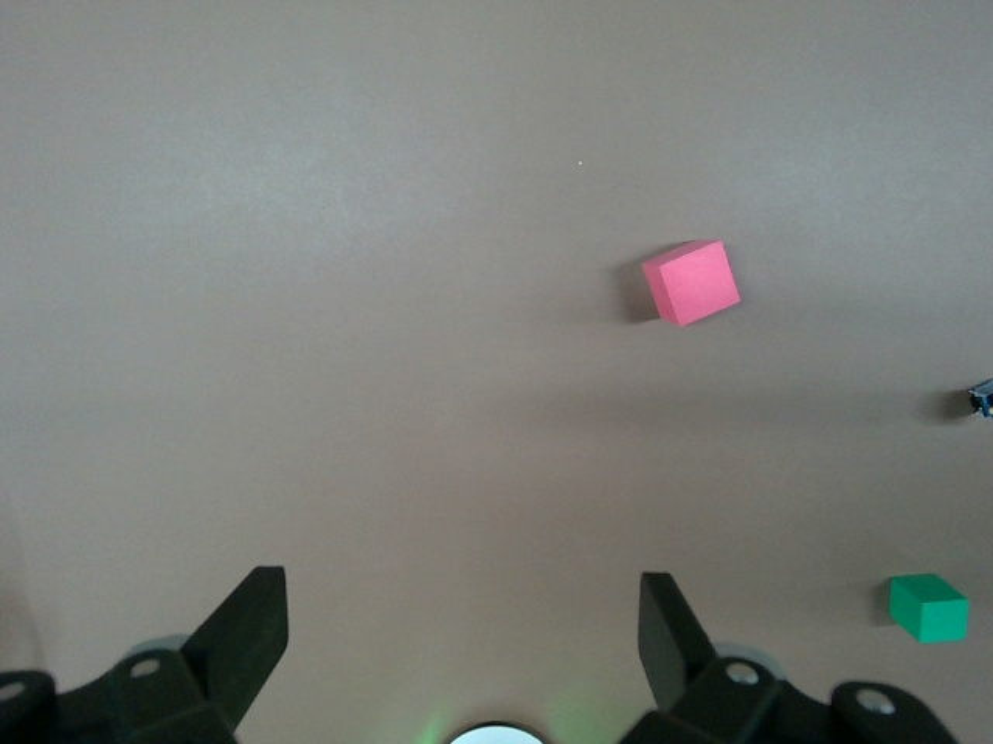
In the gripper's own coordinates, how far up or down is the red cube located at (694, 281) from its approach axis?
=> 116 millimetres up.
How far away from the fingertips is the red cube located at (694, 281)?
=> 440 millimetres.
